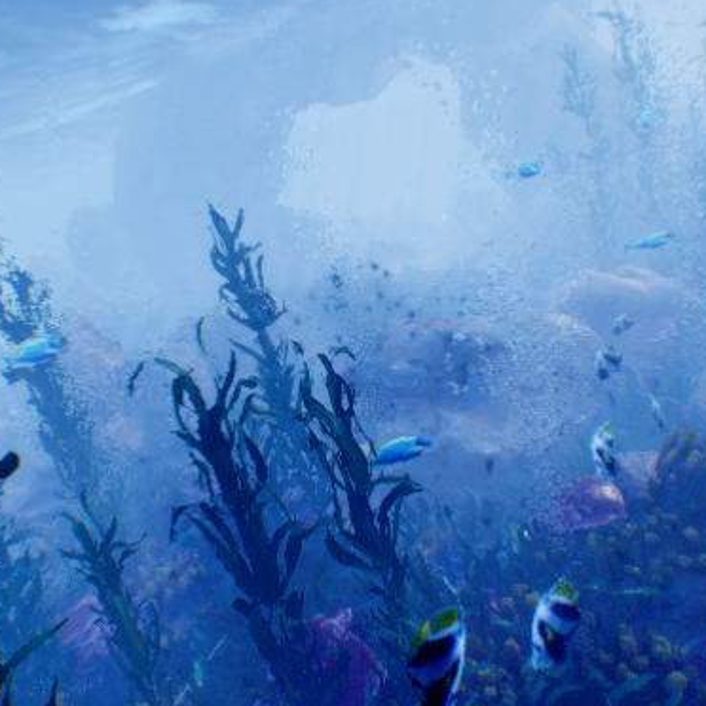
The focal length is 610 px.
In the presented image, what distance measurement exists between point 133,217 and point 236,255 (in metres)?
26.1

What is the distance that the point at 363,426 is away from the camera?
15.6 meters

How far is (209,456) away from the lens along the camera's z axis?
16.1 feet

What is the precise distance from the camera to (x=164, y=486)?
41.1ft

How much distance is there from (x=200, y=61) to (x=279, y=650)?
27.9 metres

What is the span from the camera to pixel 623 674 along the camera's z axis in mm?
5553

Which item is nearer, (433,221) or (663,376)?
(663,376)

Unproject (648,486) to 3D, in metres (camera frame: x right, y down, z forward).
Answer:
(3.64, 1.64, 7.66)

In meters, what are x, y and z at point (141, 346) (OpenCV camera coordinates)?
(-10.21, -0.36, 28.90)

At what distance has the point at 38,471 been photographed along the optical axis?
1396 centimetres

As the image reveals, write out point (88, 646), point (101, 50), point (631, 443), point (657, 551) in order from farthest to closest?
1. point (101, 50)
2. point (631, 443)
3. point (88, 646)
4. point (657, 551)

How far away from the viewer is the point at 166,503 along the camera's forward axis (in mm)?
12011

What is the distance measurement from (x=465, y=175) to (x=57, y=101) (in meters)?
44.8

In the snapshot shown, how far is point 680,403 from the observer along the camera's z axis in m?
11.6

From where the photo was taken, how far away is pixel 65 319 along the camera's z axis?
16555 mm

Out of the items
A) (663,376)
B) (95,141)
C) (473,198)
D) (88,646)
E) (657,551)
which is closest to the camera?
(657,551)

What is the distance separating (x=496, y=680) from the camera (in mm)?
5930

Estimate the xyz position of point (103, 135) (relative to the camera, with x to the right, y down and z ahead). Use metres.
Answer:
(-16.31, -14.23, 38.89)

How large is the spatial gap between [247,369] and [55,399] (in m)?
8.73

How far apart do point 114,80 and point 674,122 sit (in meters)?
27.2

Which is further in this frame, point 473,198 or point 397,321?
point 473,198

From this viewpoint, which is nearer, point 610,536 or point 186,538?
point 610,536

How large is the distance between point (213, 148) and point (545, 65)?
1634 centimetres
